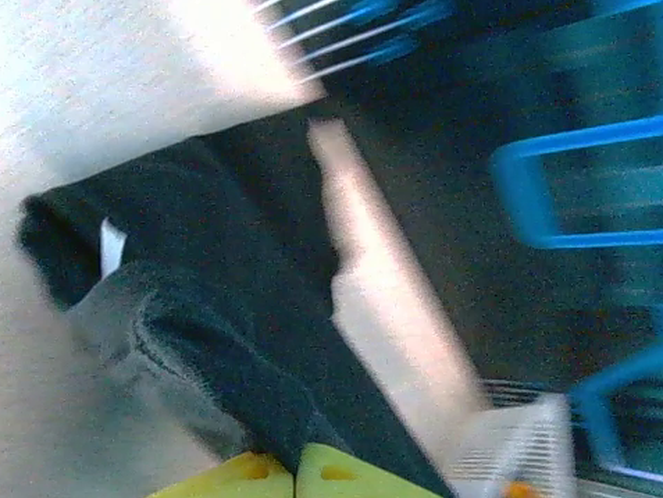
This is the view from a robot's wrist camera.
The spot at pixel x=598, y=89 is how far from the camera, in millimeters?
~420 millimeters.

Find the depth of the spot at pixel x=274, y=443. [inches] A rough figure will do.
~3 inches.

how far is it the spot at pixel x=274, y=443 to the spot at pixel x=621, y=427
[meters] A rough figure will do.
~0.78 meters.

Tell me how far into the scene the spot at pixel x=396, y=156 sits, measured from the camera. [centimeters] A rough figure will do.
~54 centimeters.

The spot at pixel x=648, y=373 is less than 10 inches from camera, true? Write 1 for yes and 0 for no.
0

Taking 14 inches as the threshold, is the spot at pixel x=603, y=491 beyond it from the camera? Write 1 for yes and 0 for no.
1

